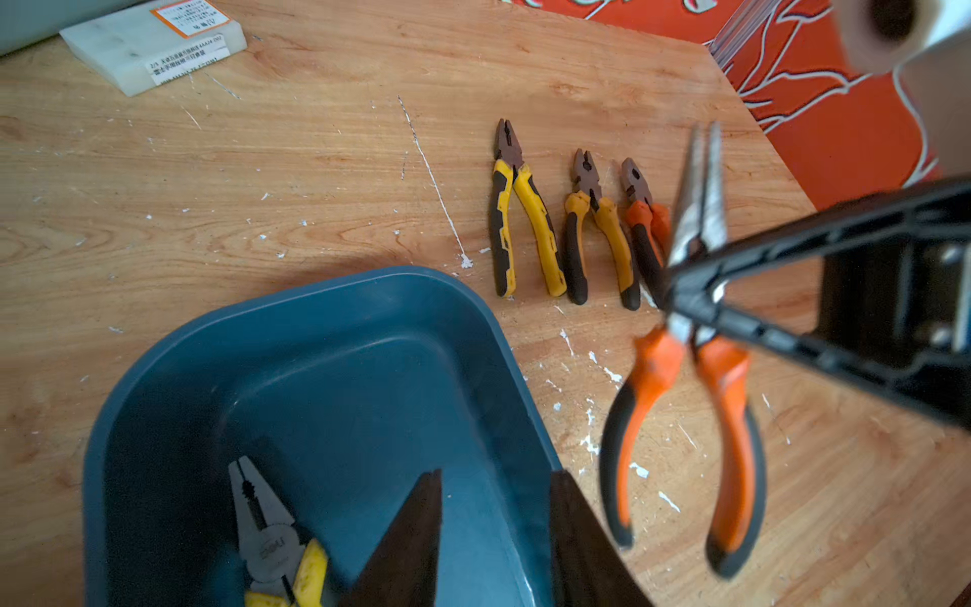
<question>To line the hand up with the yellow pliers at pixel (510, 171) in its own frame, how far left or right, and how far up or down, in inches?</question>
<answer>right: 0.8 inches, then up: 1.7 inches</answer>
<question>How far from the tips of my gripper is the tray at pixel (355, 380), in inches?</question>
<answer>roughly 5.5 inches</answer>
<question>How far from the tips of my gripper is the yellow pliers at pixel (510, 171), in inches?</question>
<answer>roughly 10.3 inches</answer>
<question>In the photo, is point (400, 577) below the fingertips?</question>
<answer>yes</answer>
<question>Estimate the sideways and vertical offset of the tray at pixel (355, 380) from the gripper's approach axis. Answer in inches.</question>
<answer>left: 3.2 inches, then down: 2.0 inches</answer>
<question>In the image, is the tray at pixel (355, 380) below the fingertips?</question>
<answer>no</answer>
